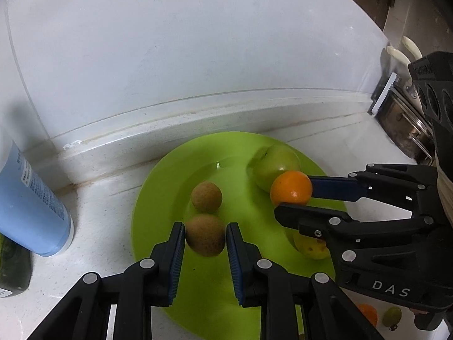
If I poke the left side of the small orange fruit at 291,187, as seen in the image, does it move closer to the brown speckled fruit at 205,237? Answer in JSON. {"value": "no"}
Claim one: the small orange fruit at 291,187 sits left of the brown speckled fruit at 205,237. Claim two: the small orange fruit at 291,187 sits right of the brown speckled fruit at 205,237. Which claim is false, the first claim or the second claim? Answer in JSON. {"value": "the first claim"}
